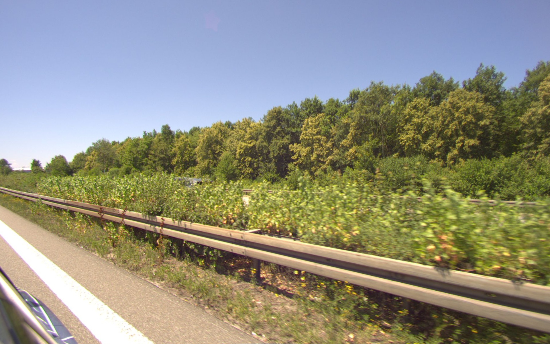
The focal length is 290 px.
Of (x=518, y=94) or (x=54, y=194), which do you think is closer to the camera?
(x=54, y=194)

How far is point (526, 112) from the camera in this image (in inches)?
1351

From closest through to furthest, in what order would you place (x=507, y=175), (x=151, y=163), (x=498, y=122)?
(x=507, y=175)
(x=498, y=122)
(x=151, y=163)

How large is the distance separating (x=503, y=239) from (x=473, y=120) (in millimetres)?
35447

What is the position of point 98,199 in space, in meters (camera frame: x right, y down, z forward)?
(-4.82, 0.76, 7.98)

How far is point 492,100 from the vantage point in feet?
108

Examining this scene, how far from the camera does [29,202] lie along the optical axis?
42.6ft

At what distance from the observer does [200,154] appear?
61054 millimetres

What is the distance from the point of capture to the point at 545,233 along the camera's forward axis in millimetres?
1930

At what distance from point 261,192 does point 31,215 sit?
10841mm

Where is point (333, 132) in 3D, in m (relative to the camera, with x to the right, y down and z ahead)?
(9.18, -5.53, 42.02)

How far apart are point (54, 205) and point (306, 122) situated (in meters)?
39.3

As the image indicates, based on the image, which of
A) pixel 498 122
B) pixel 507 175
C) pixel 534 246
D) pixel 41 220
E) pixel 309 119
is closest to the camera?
pixel 534 246

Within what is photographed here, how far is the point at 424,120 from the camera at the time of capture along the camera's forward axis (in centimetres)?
3410

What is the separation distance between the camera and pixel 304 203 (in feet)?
13.2

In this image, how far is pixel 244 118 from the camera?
5647 centimetres

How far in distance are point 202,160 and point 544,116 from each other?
52.1m

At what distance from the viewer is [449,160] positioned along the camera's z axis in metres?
33.5

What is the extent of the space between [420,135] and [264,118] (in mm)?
32900

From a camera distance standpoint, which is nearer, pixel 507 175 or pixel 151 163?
pixel 507 175

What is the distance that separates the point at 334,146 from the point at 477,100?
18.2 metres

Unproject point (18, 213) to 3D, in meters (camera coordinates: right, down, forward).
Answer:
(-10.00, 1.64, 11.33)

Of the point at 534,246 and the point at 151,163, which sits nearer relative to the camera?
the point at 534,246
